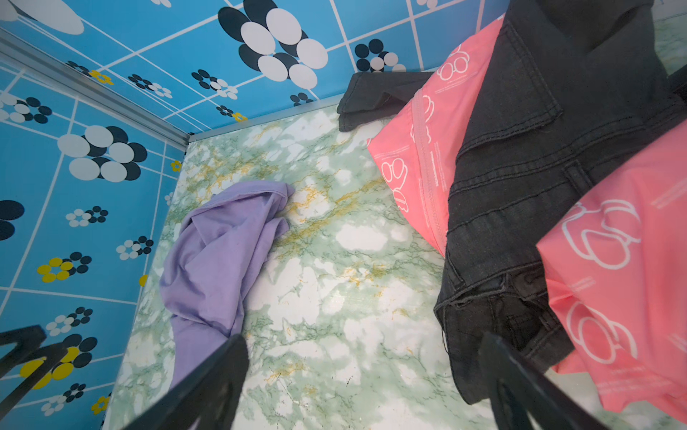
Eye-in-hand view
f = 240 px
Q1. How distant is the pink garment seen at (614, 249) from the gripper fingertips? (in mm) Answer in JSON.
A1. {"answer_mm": 147}

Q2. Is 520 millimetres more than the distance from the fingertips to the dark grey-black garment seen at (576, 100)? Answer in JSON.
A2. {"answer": true}

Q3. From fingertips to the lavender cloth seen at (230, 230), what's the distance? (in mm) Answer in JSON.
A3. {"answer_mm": 377}

